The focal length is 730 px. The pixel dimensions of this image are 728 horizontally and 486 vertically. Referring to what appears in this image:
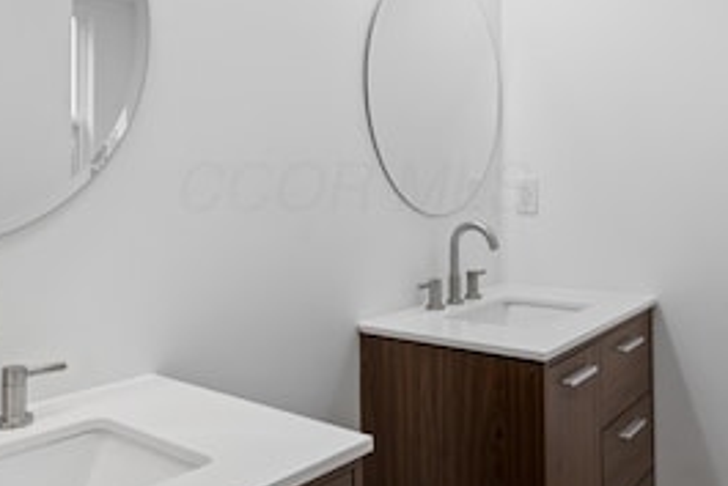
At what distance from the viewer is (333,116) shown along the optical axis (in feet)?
6.17

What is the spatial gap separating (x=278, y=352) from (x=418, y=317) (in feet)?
1.59

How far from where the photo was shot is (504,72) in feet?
8.55

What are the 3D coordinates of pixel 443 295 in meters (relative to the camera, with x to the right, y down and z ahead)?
(0.24, 0.15, 2.30)

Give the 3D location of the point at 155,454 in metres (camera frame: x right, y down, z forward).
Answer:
(-0.32, 0.32, 1.14)

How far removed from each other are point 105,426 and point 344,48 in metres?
1.14

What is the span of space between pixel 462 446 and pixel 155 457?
0.87 metres

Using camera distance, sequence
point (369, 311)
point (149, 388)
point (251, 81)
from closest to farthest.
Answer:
point (149, 388)
point (251, 81)
point (369, 311)

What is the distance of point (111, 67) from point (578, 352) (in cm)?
124

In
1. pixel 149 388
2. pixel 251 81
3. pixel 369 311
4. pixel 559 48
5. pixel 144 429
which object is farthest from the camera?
pixel 559 48

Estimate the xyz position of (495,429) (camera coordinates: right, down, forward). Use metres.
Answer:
(0.30, 0.42, 1.73)

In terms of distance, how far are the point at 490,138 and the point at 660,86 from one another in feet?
1.86

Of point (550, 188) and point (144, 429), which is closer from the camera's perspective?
point (144, 429)

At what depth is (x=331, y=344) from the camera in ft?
6.22

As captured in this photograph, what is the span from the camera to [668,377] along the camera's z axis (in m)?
2.34

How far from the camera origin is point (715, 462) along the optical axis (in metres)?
2.28

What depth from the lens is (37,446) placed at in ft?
3.70

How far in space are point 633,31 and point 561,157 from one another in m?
0.47

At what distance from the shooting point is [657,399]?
2373 millimetres

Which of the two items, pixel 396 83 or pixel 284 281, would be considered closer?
pixel 284 281

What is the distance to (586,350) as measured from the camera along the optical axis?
1.85m

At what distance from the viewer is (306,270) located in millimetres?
1816

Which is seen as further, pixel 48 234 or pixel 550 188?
pixel 550 188
